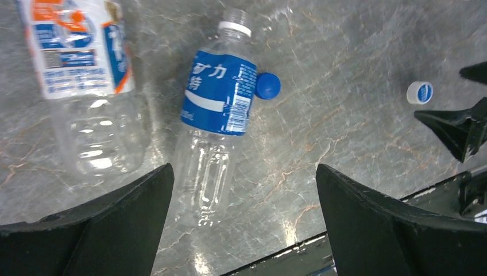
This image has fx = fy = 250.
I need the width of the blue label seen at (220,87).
60 mm
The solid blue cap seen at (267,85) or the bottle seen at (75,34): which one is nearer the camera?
the bottle
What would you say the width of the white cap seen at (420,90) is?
34 mm
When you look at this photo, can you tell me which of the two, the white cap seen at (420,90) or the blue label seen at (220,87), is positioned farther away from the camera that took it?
the white cap
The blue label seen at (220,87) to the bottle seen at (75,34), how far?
111 mm
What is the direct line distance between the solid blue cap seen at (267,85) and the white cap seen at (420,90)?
216 mm
